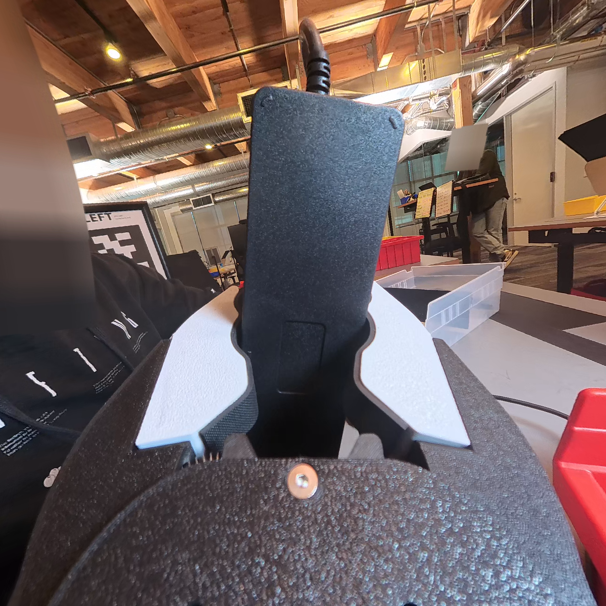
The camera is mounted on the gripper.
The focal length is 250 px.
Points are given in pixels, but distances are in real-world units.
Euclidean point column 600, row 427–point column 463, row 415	0.167 m
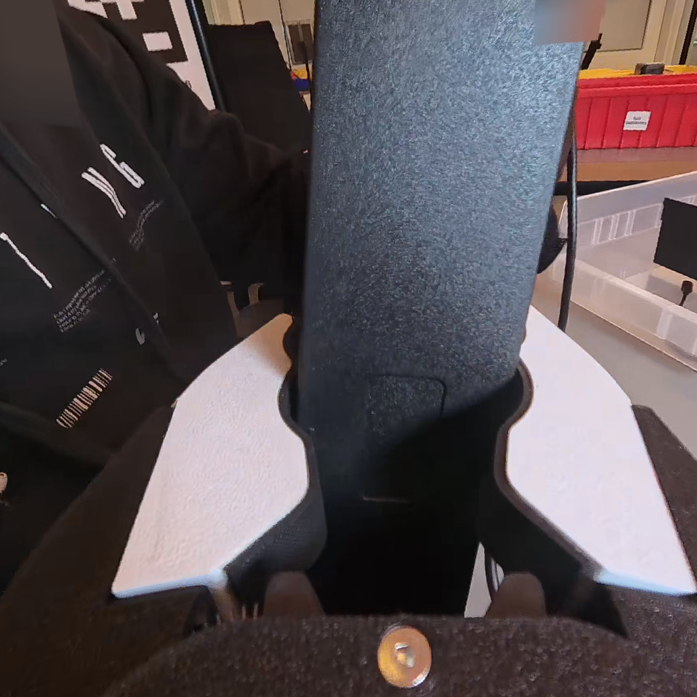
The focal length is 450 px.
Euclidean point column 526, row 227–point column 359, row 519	0.073 m
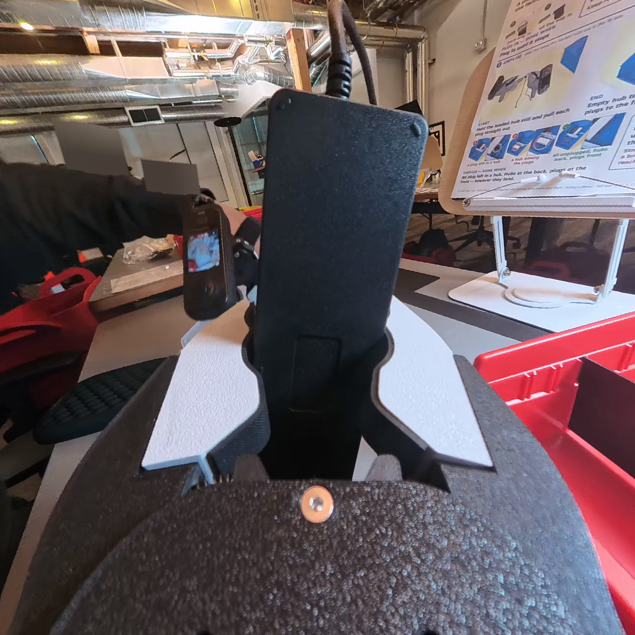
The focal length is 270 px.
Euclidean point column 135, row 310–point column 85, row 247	0.470 m
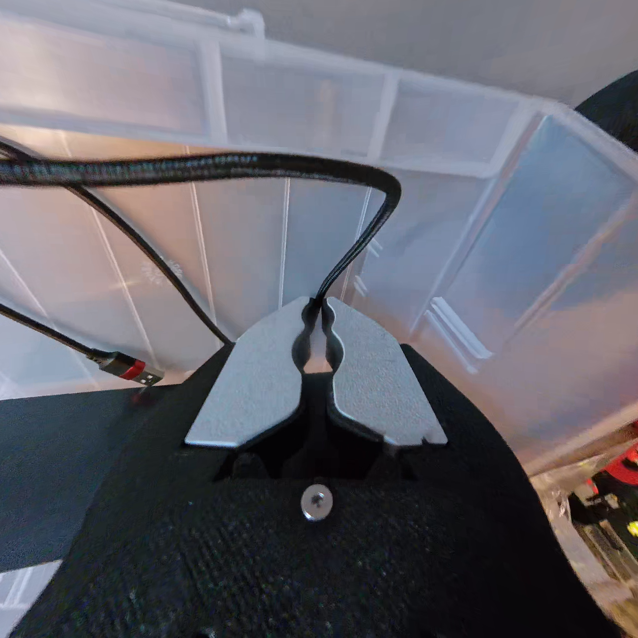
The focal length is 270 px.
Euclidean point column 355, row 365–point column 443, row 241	0.059 m
